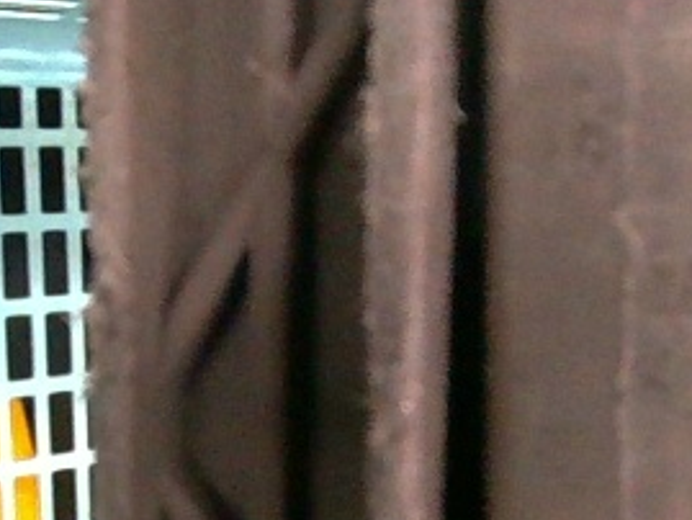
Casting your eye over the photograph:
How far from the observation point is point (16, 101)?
0.33 metres

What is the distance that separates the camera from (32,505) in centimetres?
31.8

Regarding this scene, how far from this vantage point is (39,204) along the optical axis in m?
0.32

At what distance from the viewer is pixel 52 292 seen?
330 millimetres
